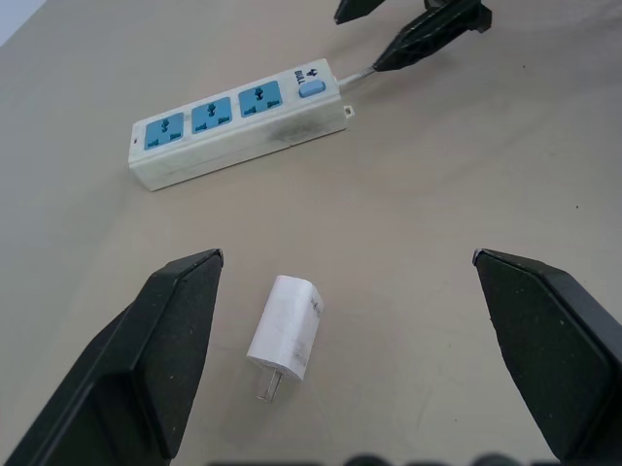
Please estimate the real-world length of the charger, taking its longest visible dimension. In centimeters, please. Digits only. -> 7.1
